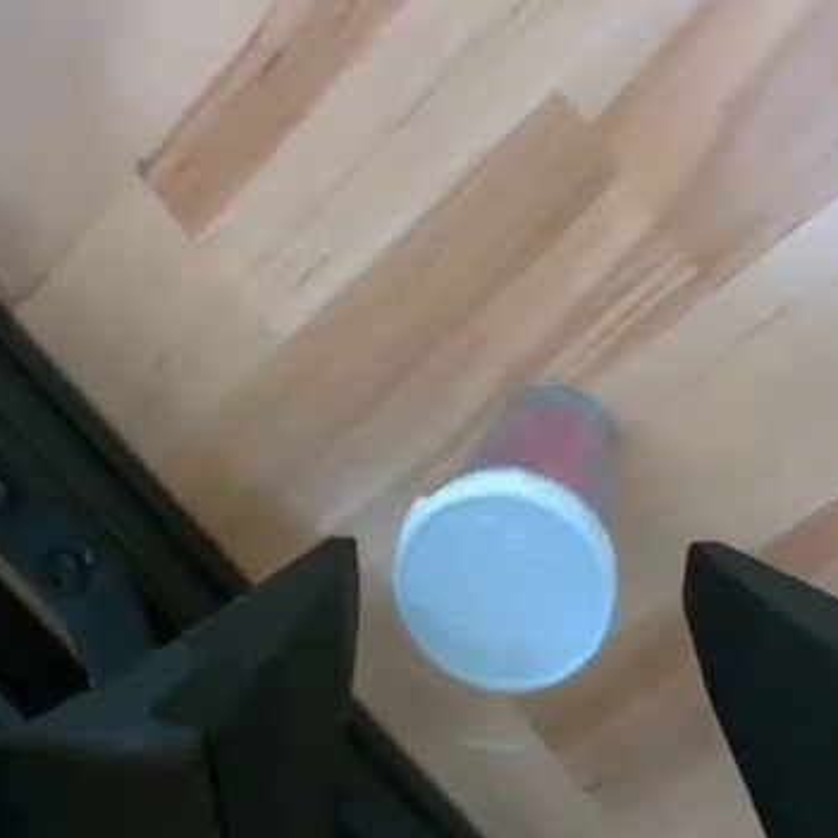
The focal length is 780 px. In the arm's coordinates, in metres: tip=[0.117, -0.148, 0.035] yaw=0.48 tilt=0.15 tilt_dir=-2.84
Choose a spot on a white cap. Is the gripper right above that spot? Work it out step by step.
White cap: at (502, 581)
Spot straight below the gripper: (526, 571)
Error right in the image: about -0.001 m
Error up in the image: about 0.009 m
Image right, in the arm's axes = (cos(yaw), sin(yaw)) = (cos(0.48), sin(0.48)) = (0.887, 0.462)
Image up, in the arm's axes = (-sin(yaw), cos(yaw)) = (-0.462, 0.887)
Move = error right * image right + error up * image up = -0.001 * (0.887, 0.462) + 0.009 * (-0.462, 0.887) = (-0.005, 0.008) m
Target = tip + move = (0.117, -0.148) + (-0.005, 0.008) = (0.112, -0.140) m
Length of the move = sqrt((-0.005)^2 + 0.008^2) = 0.009 m
Lined up (within 0.02 m)? 0.009 < 0.02, so yes
